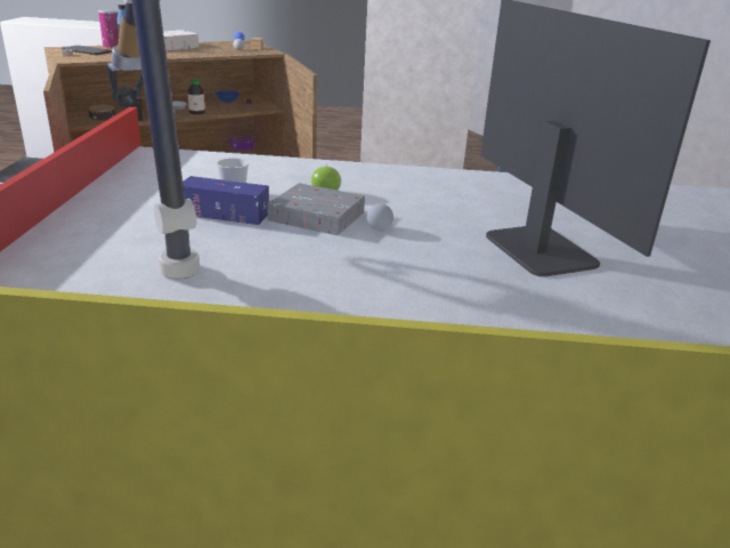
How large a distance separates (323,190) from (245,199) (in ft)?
0.676

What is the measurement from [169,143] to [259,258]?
11.73 inches

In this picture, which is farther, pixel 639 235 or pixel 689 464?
pixel 639 235

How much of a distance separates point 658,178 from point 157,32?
871mm

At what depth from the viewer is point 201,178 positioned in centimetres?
152.6

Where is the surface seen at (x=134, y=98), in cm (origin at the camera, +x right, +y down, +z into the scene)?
(-49.2, -37.2, 138.9)

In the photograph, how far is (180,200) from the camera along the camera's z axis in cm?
119.3

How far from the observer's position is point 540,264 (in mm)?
1348

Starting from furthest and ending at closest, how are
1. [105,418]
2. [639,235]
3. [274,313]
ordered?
[639,235] → [105,418] → [274,313]

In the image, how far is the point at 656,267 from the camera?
1383 mm

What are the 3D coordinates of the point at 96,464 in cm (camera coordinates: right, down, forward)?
(-42.8, 30.2, 104.0)

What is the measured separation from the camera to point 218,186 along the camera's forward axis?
4.873 feet

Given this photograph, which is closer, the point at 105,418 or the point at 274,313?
the point at 274,313

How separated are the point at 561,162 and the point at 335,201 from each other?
0.508 metres

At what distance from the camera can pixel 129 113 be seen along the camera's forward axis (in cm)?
185.5

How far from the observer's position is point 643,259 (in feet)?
4.642

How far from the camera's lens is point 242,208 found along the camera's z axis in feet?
4.815

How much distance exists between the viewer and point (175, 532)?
1.100 meters

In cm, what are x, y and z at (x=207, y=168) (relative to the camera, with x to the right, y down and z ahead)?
(-43.6, -29.1, 180.2)

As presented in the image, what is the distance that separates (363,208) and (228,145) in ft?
4.341

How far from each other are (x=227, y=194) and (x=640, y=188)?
851 mm

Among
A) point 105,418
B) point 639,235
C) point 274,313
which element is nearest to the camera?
point 274,313
